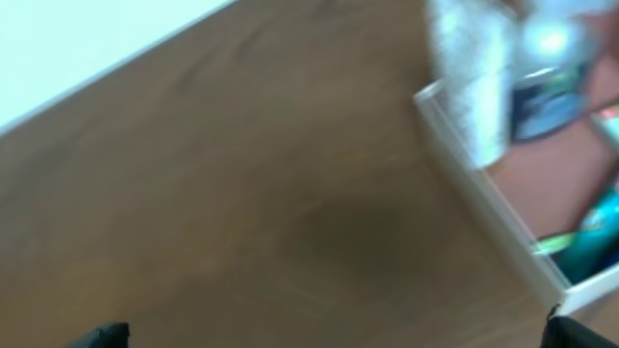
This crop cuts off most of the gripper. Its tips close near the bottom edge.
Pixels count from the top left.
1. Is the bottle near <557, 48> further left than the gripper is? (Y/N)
N
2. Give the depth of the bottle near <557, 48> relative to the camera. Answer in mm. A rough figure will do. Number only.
354
